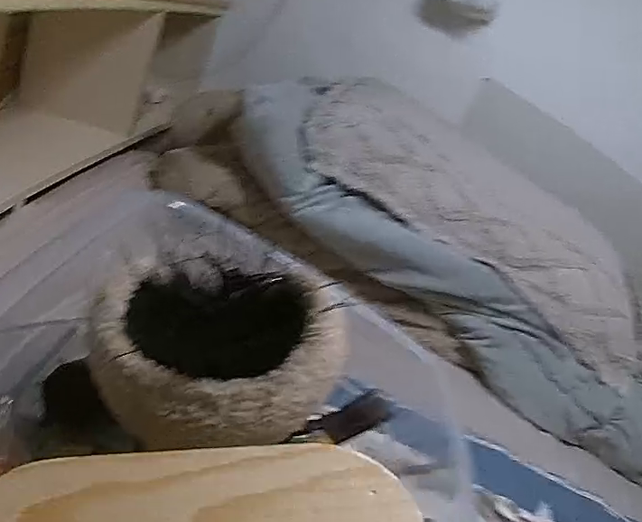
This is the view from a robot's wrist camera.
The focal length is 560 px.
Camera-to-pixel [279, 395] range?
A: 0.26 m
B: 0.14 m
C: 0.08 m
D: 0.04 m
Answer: A
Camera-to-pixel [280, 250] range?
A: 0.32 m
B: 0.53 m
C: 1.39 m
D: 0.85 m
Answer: D
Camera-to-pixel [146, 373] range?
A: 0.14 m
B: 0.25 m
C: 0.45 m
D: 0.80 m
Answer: B
